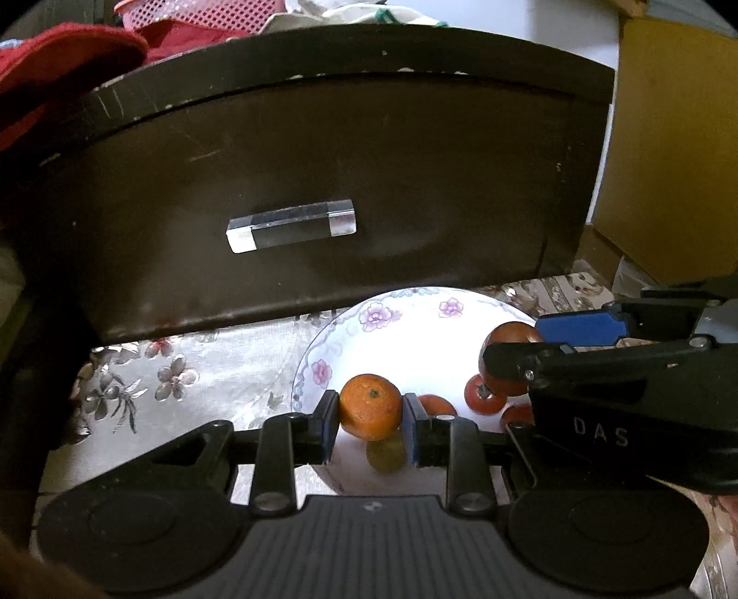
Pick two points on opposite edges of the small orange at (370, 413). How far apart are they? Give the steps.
Physical size ≈ 3.0 cm
Edges: (370, 374), (370, 442)
Size in pixels = 442 - 374 = 68 px
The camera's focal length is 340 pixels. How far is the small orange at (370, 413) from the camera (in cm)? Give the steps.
Depth = focal length · physical size / size in pixels = 340 · 3.0 / 68 = 15.0 cm
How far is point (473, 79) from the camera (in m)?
0.18
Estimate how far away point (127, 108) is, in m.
0.15
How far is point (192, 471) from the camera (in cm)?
6.5
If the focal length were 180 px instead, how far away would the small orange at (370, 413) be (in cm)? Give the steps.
Depth = focal length · physical size / size in pixels = 180 · 3.0 / 68 = 7.9 cm
